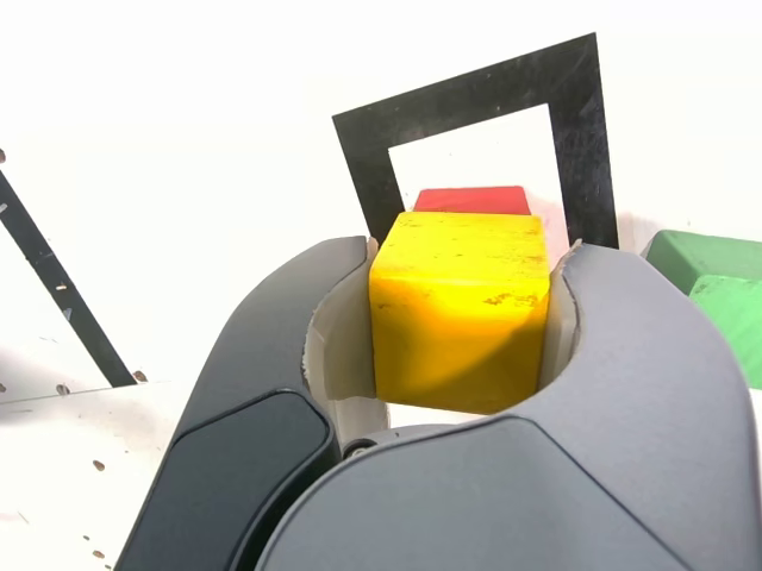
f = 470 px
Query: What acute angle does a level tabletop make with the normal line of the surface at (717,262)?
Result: 1 deg
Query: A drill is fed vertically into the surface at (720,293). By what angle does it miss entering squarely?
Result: 4 deg
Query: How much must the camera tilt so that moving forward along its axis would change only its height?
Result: 29 deg
